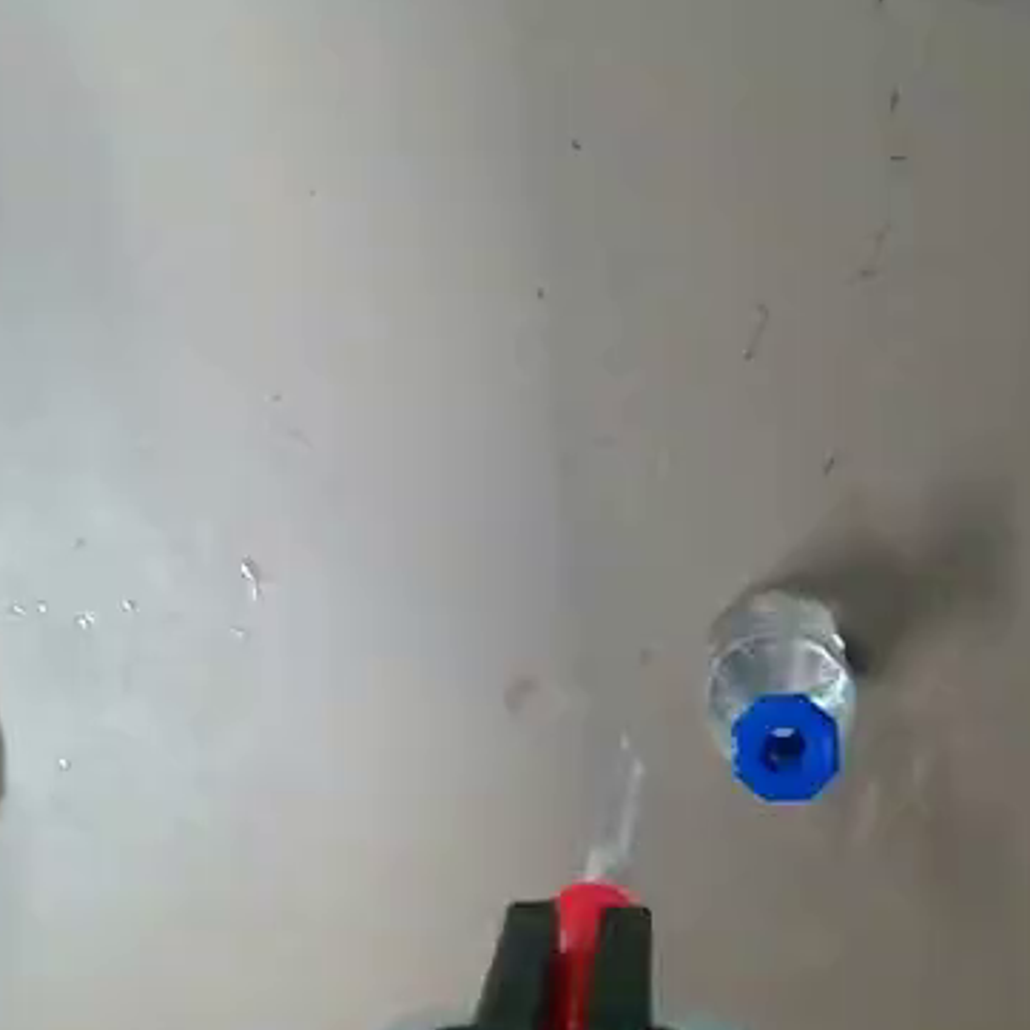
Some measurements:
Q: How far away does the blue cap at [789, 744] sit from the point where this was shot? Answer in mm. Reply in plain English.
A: The distance between the camera and the blue cap at [789, 744] comes out to 368 mm.
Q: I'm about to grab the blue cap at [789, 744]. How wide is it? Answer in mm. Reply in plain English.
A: A grasp on the blue cap at [789, 744] requires a jaw opening of about 34 mm.
